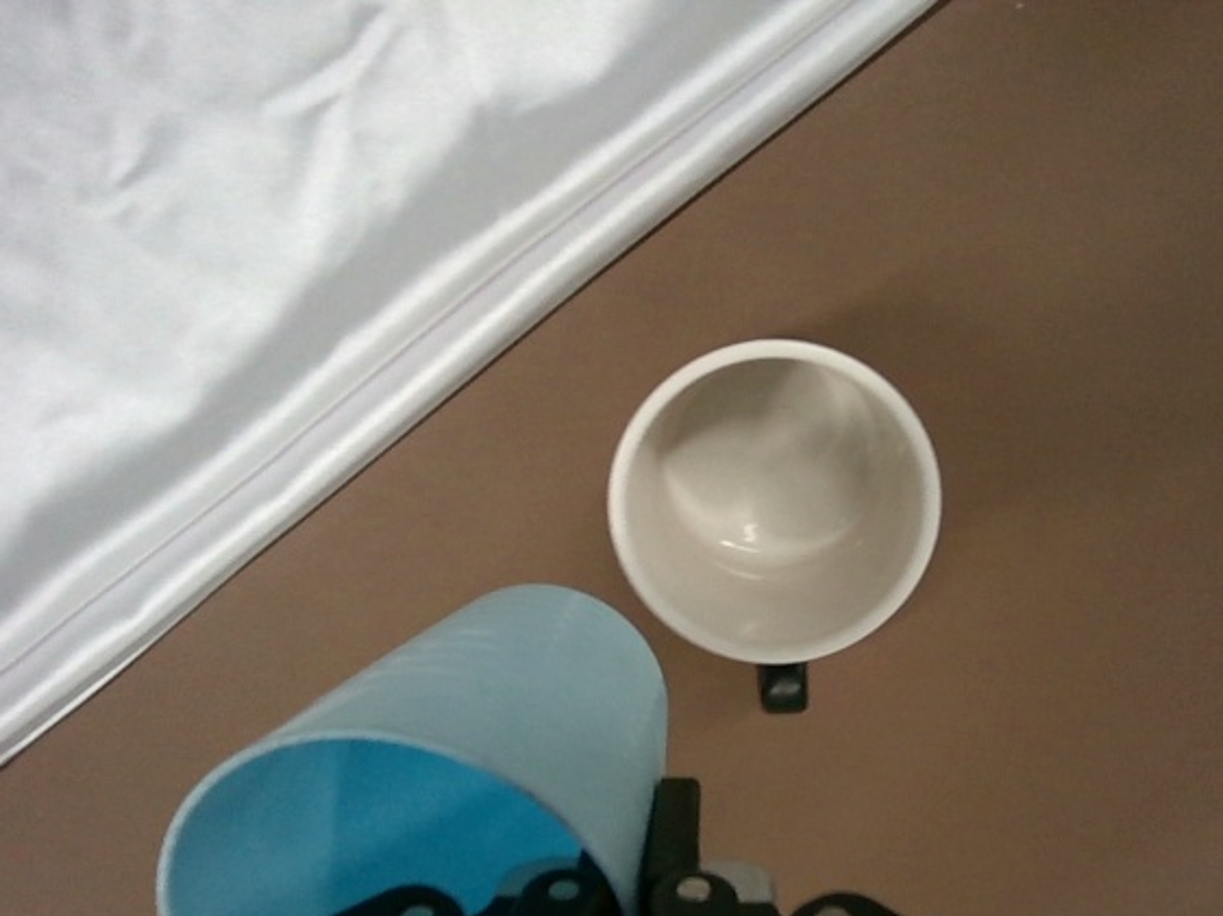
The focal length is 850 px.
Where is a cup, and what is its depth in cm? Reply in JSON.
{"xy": [775, 494], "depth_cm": 32.5}
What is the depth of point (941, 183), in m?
0.293
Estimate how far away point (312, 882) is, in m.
0.157
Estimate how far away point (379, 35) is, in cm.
29.3
